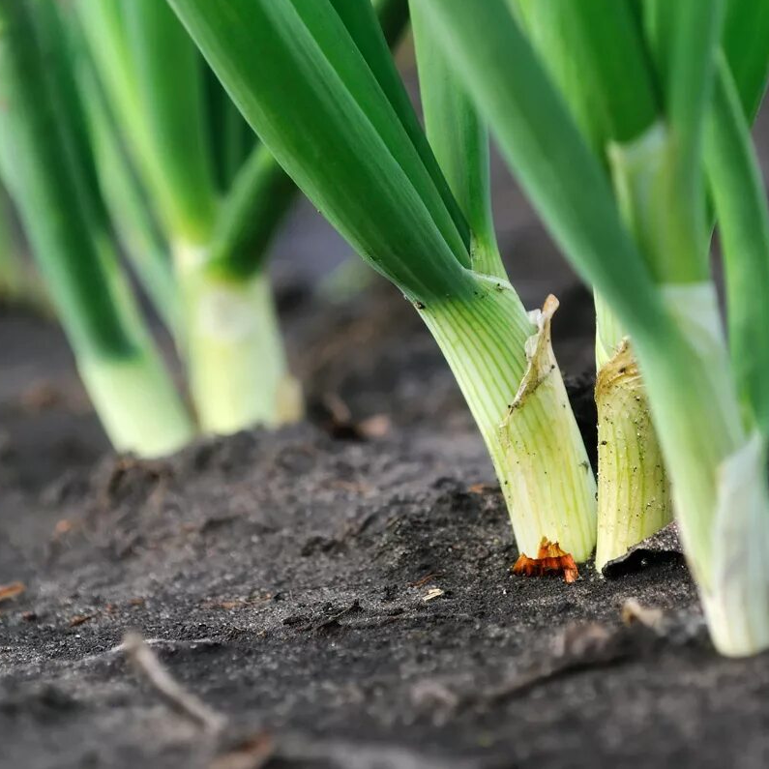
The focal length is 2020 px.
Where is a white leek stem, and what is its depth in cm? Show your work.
Pixel: (719, 480)
Edges: (678, 285), (754, 652)
Size in the image = sqrt((754 - 678)**2 + (652 - 285)**2) = 375 px
Real size ~ 7.0 cm
Depth = focal length * real size / size in the image = 2020 * 7.0 / 375 = 37.7 cm
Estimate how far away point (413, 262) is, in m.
0.449
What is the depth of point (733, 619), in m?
0.385
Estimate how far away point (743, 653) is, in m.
0.389
